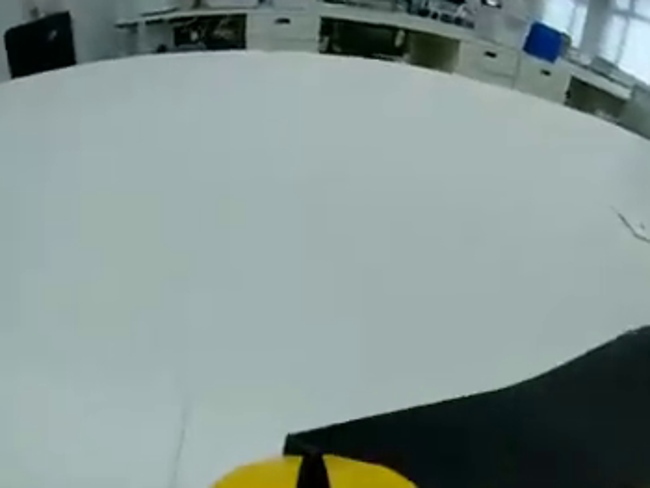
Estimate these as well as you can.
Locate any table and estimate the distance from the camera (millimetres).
(160,229), 280 millimeters
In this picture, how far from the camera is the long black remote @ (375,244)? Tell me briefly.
The camera can't see the long black remote from here.
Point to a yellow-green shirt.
No yellow-green shirt in view, so I can't say.
